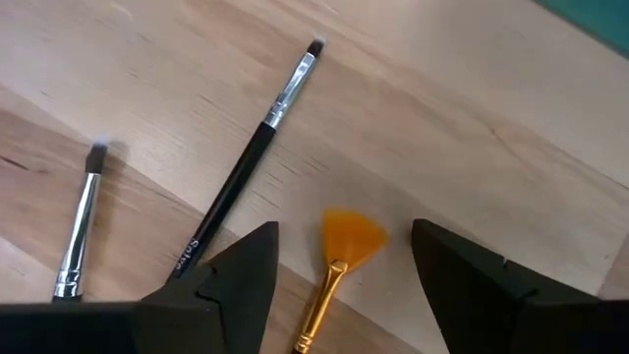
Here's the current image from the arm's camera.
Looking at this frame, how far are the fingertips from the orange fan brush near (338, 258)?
12 millimetres
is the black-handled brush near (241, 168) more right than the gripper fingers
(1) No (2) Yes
1
